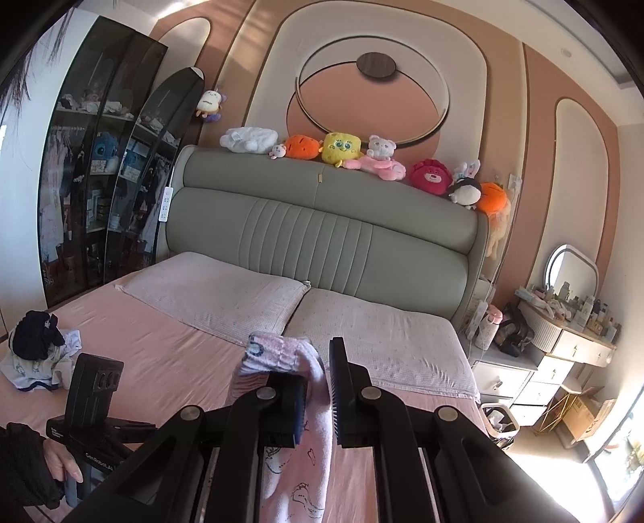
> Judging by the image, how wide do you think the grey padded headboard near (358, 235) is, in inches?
About 20.3 in
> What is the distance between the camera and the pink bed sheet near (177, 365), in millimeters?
About 551 mm
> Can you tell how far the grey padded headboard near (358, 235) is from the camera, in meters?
About 1.001 m
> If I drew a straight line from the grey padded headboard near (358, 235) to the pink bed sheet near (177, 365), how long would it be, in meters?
About 0.812 m
